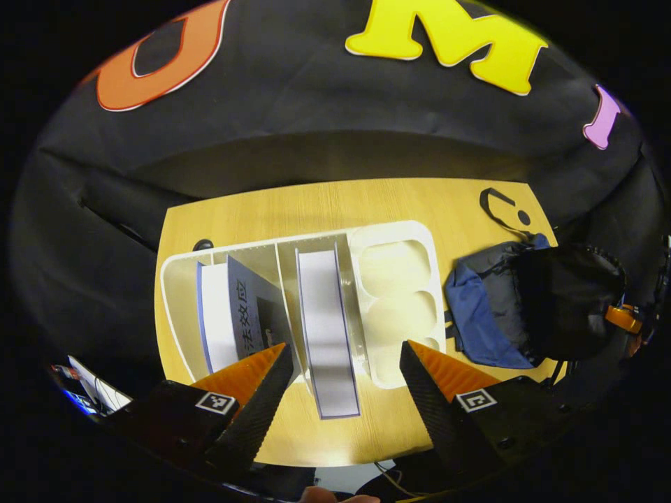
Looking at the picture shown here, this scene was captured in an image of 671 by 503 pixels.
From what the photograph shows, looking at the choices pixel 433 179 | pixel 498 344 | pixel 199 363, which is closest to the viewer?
pixel 199 363

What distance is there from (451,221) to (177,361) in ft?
2.306

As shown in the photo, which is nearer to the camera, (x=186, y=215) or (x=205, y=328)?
(x=205, y=328)

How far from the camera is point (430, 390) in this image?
8.8 centimetres

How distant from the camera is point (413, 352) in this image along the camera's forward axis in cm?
12.7

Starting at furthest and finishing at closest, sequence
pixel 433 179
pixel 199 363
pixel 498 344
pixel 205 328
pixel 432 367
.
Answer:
1. pixel 433 179
2. pixel 498 344
3. pixel 199 363
4. pixel 205 328
5. pixel 432 367

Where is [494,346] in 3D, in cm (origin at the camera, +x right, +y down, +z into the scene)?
(33.5, 22.9, 34.6)

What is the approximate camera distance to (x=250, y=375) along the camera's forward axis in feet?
0.335

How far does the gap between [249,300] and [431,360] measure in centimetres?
16.5

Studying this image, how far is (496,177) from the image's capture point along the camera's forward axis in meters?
0.474

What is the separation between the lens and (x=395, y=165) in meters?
0.433

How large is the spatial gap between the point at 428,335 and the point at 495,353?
0.286m

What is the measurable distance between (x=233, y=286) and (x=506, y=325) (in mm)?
523

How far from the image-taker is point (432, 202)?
1.539ft

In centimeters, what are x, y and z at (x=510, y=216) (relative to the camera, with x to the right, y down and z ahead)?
(48.0, -11.4, 47.1)

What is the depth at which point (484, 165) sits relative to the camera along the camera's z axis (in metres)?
0.427

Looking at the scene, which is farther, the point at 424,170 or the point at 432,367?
the point at 424,170

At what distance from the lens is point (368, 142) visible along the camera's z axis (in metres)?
0.361

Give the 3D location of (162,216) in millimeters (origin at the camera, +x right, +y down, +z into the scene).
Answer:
(-455, -104, 451)

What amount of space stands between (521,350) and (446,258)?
33.5 cm

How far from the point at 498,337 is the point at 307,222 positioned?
497 mm

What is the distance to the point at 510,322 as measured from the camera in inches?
14.31

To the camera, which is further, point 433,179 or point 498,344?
point 433,179
